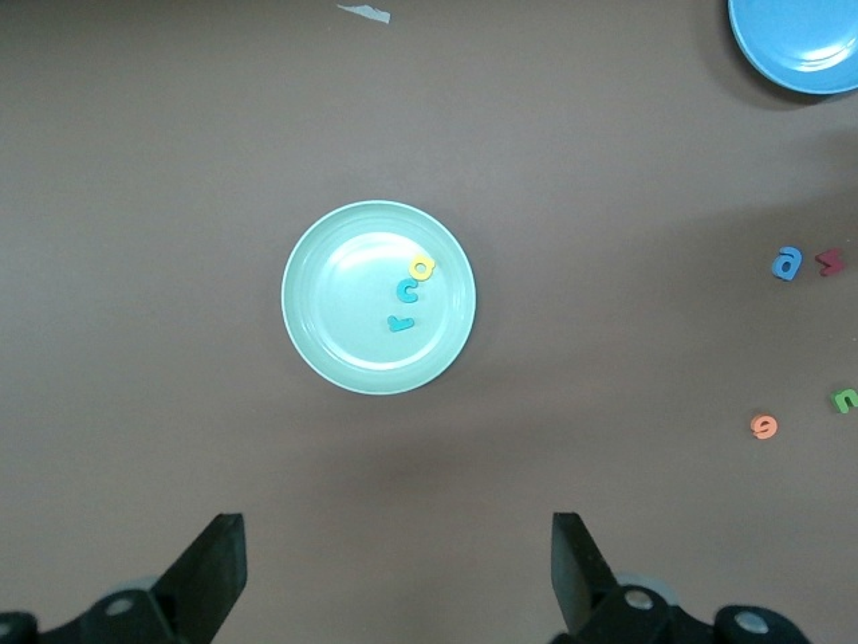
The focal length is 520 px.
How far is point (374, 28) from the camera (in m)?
0.53
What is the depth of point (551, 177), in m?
0.54
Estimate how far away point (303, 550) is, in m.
0.58
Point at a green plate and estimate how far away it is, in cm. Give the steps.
Position in the image: (380, 321)
Endpoints: (282, 297), (475, 297)
Apparent size = 475 - 282 = 193 px
Physical size ≈ 19.7 cm
Depth = focal length × physical size / apparent size = 520 × 19.7 / 193 = 53.1 cm
